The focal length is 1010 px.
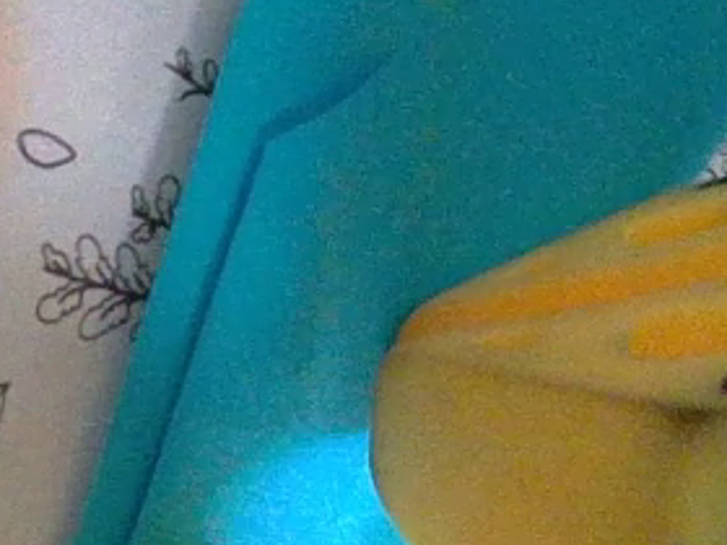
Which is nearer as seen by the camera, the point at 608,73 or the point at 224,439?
the point at 224,439

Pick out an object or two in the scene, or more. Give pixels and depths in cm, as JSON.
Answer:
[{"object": "teal paper", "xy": [294, 491], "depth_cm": 9.3}]

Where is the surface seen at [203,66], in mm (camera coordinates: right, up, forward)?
(-13, 17, 84)

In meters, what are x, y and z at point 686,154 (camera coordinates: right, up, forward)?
(0.036, 0.013, 0.122)

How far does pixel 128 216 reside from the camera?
0.08m

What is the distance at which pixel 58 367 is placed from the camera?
7.8 cm

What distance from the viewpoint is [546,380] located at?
2.89 inches

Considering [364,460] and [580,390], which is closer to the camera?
[580,390]

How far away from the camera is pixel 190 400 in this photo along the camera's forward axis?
85 millimetres

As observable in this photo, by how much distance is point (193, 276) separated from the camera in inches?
3.30

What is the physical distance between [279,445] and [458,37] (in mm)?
42

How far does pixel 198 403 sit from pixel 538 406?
0.03 metres

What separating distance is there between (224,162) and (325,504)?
3.4cm

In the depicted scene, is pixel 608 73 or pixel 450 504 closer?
pixel 450 504

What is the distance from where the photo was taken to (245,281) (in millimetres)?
86

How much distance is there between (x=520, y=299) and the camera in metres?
0.09

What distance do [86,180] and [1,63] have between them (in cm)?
1.1

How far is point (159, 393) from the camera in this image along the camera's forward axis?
0.273ft
